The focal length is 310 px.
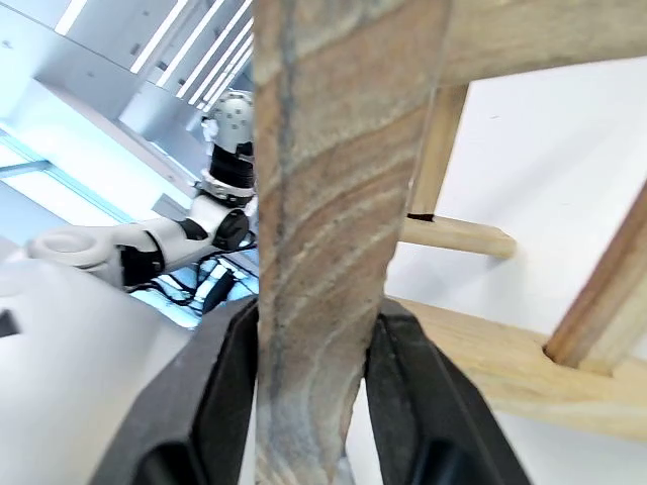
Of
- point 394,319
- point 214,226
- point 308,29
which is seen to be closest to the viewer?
point 308,29

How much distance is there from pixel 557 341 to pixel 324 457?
93 mm

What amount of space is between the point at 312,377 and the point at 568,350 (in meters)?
0.095

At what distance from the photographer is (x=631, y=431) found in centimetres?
10.9

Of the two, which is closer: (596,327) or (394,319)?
(394,319)

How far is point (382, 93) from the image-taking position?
0.059 metres

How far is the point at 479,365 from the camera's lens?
0.107m

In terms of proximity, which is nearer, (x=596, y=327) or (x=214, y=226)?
(x=596, y=327)

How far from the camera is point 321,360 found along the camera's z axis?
0.078 meters

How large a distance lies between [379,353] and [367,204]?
0.115ft

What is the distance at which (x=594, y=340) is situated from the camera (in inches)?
4.11

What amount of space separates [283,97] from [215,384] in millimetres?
57

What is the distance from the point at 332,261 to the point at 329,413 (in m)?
0.045

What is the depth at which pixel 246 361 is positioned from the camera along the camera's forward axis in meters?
0.077

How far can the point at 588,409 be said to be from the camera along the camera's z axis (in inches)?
4.13

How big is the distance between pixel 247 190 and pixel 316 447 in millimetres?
349

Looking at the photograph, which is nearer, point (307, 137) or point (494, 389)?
point (307, 137)

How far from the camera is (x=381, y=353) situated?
0.234ft

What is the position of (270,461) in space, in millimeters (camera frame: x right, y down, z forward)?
(-14, 58, 93)

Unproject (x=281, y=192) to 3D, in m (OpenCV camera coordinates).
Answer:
(-0.008, -0.016, 0.064)

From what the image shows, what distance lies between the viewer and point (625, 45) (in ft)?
0.211

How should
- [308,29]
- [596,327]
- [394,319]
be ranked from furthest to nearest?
[596,327] → [394,319] → [308,29]

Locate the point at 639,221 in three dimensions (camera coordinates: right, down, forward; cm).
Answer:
(9.8, -1.5, 9.2)
